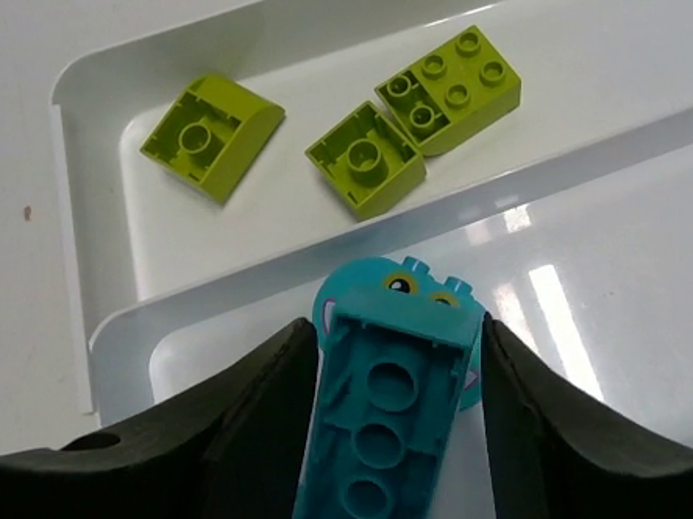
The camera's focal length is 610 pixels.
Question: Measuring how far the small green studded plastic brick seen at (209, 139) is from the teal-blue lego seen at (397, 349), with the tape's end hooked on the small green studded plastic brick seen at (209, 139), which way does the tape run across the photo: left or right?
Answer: Right.

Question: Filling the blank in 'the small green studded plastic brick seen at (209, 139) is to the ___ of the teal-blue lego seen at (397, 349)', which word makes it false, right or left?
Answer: Right.

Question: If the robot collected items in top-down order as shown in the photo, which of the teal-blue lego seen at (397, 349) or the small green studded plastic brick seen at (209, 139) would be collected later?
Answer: The teal-blue lego.

